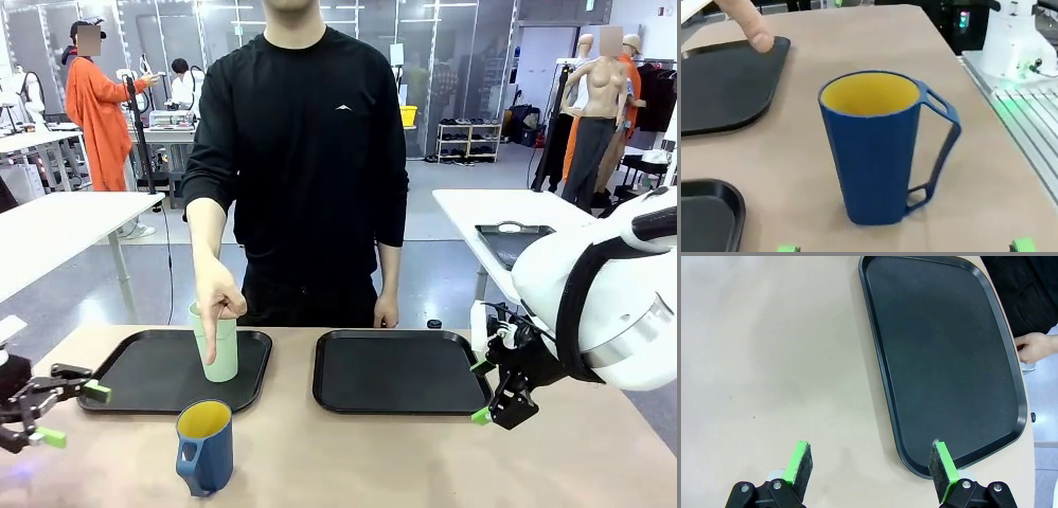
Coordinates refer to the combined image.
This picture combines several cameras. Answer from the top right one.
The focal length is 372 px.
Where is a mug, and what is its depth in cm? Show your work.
Pixel: (883, 149)
Edges: (833, 158), (960, 125)
Apparent size = √((960 − 833)² + (158 − 125)²) = 131 px
Real size ≈ 10.3 cm
Distance from the camera = focal length × real size ÷ apparent size = 372 × 10.3 ÷ 131 = 29.2 cm
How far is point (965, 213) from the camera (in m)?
0.336
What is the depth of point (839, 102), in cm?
30.1
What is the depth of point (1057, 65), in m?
0.872
